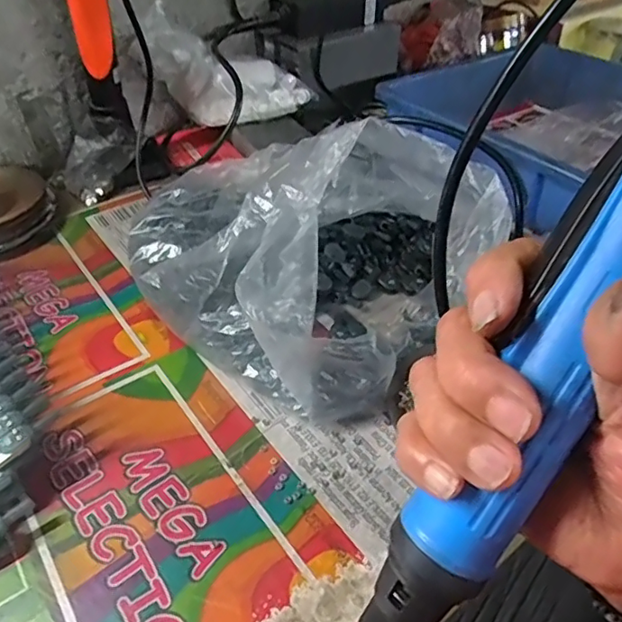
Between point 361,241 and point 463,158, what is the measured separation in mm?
220

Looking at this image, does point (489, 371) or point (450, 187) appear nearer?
point (489, 371)

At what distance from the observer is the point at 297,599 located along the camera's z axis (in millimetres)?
276

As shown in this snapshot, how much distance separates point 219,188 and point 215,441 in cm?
23.7

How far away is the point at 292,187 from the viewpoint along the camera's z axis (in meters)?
0.357

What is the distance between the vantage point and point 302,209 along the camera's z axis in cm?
35.4

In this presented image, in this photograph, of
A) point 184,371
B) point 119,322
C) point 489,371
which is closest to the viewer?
point 489,371

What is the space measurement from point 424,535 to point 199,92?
55.8cm

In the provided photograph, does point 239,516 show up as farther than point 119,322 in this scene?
No

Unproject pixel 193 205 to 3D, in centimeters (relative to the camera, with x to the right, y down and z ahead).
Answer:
(-10.1, -9.1, 47.8)

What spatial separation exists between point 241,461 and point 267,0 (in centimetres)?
57.5

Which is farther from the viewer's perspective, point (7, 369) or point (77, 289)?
point (77, 289)

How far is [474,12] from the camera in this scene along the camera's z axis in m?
0.705

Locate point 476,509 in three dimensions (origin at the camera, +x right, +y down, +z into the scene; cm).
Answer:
(5.0, 6.1, 17.0)

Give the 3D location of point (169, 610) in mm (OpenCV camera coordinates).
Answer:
(-69, 146, 272)

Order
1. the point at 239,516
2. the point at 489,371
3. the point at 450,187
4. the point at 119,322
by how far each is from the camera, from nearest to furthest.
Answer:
the point at 489,371 < the point at 450,187 < the point at 239,516 < the point at 119,322

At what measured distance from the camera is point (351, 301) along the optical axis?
447mm

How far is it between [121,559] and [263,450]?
98 mm

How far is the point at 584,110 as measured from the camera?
0.718m

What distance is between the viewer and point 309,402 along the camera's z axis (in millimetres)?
345

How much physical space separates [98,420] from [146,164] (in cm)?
34.2

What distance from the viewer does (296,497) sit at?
12.58 inches

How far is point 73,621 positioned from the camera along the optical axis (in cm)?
26.9
